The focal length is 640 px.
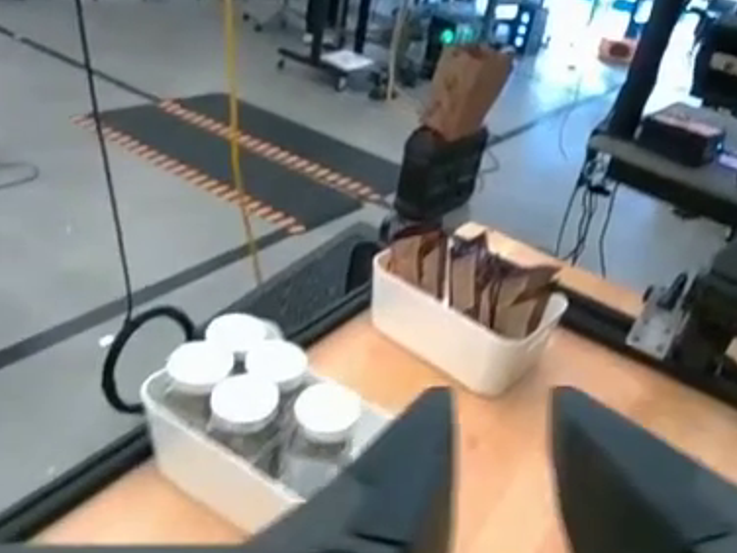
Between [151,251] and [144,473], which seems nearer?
[144,473]

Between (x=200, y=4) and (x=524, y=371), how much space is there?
584.2cm

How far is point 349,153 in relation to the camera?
11.740 ft

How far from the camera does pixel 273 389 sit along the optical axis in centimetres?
46.0

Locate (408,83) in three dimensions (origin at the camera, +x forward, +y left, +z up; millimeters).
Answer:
(4926, -321, 1468)

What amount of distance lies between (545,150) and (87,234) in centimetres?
286.7

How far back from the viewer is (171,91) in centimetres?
393.0

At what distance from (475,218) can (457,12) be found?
229.8 centimetres

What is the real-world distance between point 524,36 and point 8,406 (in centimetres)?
417.5

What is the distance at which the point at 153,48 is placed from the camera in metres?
4.595

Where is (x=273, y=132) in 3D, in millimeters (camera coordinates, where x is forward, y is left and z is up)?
(3636, 512, 791)

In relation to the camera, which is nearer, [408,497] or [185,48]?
[408,497]

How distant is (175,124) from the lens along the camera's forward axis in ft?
11.468

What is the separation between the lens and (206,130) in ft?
11.439

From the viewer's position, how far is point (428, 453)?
78 millimetres

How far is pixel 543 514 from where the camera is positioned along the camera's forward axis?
0.531m

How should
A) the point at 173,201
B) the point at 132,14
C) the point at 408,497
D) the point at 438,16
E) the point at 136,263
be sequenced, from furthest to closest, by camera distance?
the point at 132,14
the point at 438,16
the point at 173,201
the point at 136,263
the point at 408,497

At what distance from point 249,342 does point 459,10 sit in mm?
4689

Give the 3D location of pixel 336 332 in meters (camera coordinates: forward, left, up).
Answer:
(0.718, 0.034, -0.063)

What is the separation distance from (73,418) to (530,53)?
13.980ft

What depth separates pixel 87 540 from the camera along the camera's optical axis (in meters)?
0.457

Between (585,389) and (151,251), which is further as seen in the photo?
(151,251)

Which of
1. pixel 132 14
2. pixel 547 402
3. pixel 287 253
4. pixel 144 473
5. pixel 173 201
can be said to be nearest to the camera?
pixel 144 473
